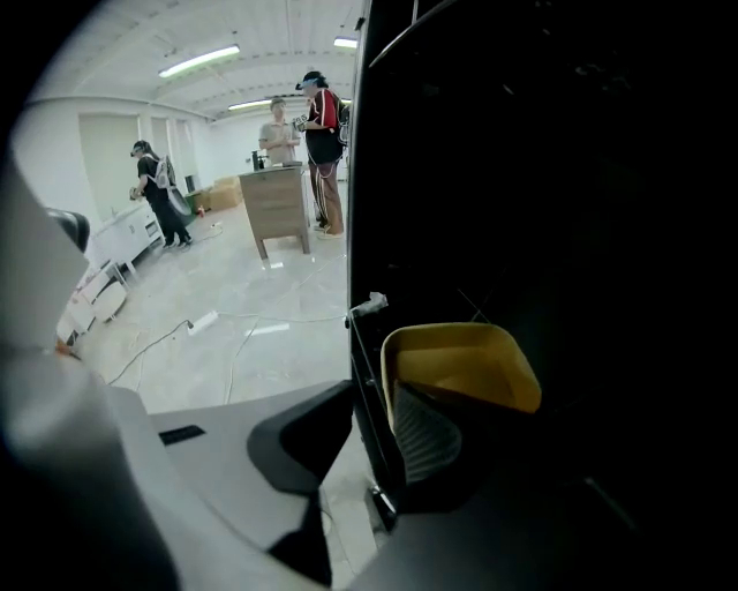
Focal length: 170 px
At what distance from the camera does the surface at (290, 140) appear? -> approx. 1475 mm
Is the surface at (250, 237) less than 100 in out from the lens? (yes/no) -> yes
